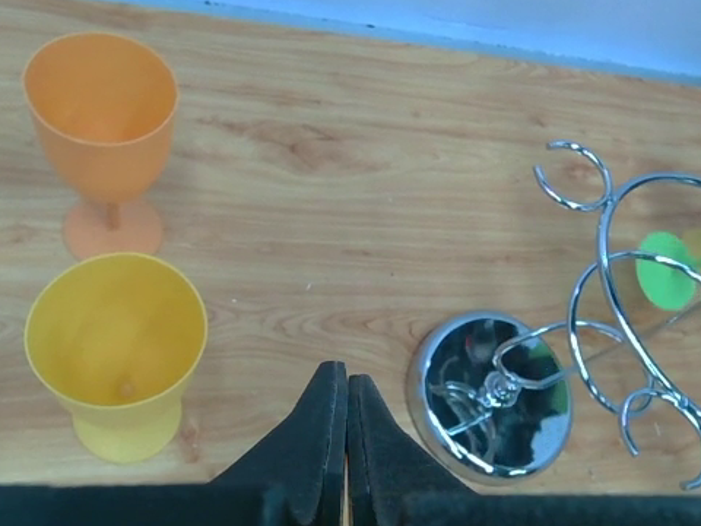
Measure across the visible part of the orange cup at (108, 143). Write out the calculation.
Actual size ≈ 7.5 cm
Endpoints: (49, 160), (173, 126)
Size in the image = √((173 - 49)² + (160 - 126)²) = 129 px
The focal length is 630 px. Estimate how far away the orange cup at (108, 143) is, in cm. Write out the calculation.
Distance from the camera = focal length × actual size / size in the image = 630 × 7.5 / 129 = 36.6 cm
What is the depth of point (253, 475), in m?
0.084
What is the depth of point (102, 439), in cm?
42.9
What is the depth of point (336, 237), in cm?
55.7
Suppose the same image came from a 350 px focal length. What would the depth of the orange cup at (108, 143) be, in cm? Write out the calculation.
Distance from the camera = focal length × actual size / size in the image = 350 × 7.5 / 129 = 20.3 cm
